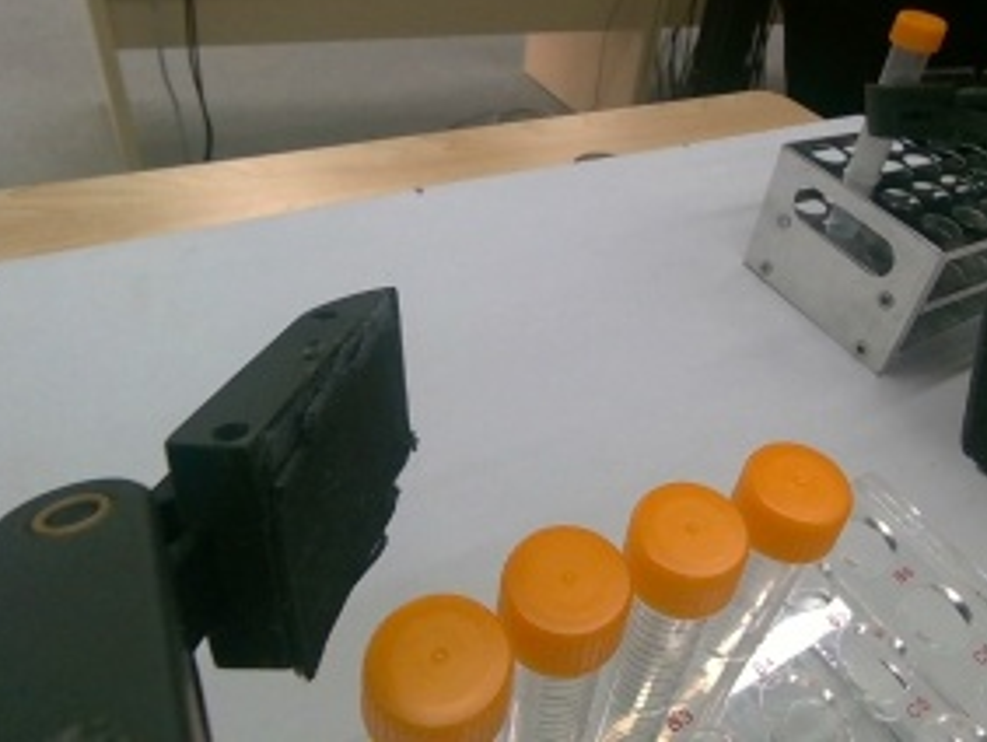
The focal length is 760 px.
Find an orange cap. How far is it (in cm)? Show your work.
Position in the image: (435, 663)
Edges: (365, 668), (512, 668)
Apparent size = 512 - 365 = 147 px
Physical size ~ 2.0 cm
Depth = focal length * physical size / apparent size = 760 * 2.0 / 147 = 10.3 cm
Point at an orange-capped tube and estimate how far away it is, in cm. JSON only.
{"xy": [687, 530], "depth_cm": 12.8}
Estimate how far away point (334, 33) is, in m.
1.482
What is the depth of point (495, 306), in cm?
36.1
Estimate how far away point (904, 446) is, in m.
0.332
